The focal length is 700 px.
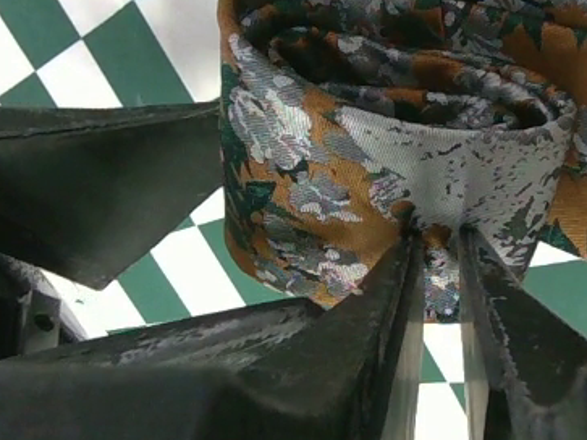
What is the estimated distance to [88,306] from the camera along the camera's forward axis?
35.4 centimetres

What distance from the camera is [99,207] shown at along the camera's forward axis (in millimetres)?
196

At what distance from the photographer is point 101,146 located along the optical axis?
18.2 centimetres

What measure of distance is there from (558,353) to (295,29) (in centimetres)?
8.9

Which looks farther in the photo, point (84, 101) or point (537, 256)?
point (84, 101)

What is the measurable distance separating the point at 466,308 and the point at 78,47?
0.596 ft

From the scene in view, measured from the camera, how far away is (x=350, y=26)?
5.96 inches

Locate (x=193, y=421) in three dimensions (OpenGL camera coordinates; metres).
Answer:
(-0.005, -0.010, -0.038)

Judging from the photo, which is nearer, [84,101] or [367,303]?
[367,303]

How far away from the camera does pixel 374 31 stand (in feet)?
0.500

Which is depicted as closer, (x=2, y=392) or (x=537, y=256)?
(x=2, y=392)

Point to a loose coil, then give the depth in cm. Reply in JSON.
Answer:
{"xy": [400, 97], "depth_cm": 13.0}

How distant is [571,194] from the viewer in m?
0.153

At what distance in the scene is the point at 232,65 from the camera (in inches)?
5.31

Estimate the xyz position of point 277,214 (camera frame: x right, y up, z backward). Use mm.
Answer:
(-3, 1, -147)

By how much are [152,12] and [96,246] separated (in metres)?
0.071

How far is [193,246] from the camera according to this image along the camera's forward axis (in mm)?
274

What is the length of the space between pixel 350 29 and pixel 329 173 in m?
0.038
